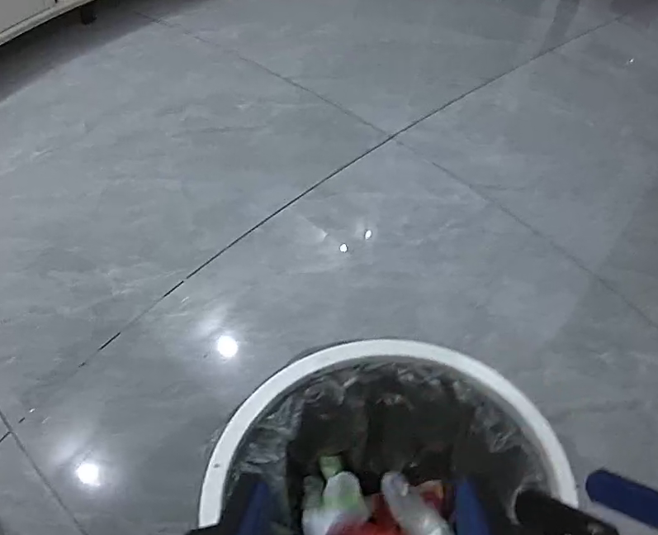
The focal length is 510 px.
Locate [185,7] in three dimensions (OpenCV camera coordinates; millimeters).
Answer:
(-411, -752, 1272)

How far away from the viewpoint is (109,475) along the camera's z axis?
517mm

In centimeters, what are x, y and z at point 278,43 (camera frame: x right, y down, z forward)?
(-12.7, -54.6, 114.5)

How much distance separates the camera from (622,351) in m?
0.676

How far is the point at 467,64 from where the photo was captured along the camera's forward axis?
3.830 ft

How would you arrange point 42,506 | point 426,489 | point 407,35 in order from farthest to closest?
point 407,35
point 42,506
point 426,489

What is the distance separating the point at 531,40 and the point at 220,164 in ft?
3.459

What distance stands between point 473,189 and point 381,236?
0.214 metres

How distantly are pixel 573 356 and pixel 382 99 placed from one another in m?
0.636

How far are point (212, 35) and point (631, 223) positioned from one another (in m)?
1.041

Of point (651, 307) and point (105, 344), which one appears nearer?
point (105, 344)

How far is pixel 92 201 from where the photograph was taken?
782mm

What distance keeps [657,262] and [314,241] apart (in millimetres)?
633

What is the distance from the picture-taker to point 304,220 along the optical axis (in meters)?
0.776

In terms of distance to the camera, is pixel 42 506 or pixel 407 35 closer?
pixel 42 506

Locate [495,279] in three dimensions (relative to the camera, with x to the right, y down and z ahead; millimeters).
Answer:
(249, 14, 734)

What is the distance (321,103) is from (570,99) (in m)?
0.641

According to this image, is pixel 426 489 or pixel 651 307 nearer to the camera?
pixel 426 489

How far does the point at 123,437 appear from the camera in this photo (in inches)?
21.50

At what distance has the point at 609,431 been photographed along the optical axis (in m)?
0.590

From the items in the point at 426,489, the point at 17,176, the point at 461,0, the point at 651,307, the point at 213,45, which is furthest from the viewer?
the point at 461,0

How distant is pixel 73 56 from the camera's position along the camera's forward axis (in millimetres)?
1099

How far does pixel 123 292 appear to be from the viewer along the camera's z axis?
0.674 meters
